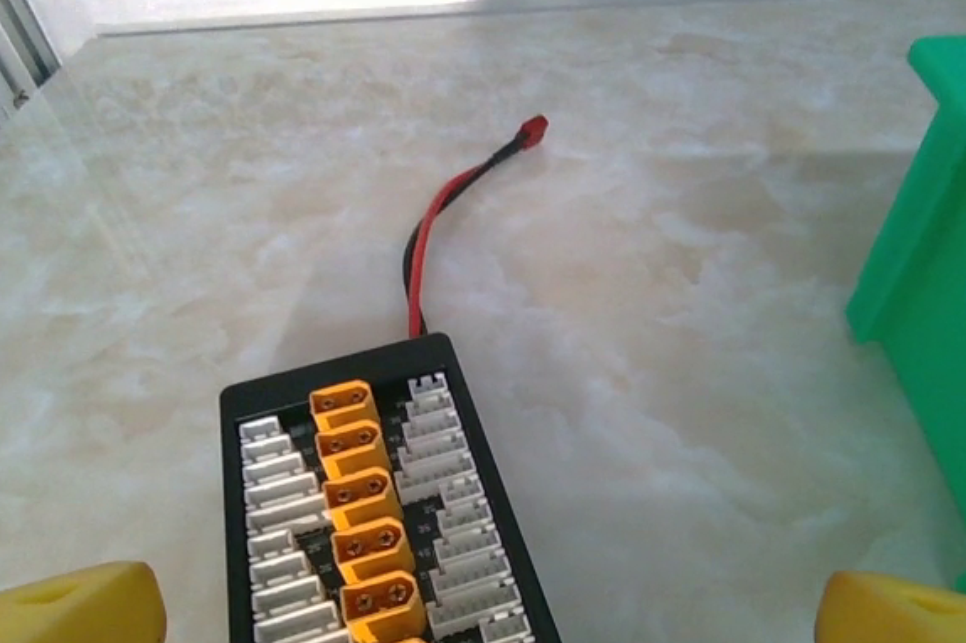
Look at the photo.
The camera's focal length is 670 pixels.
To be level with the black connector board at pixel [394, 576], the gripper must still advance 34 mm.
Compared with the jaws, the black connector board at pixel [394, 576] is off to the left.
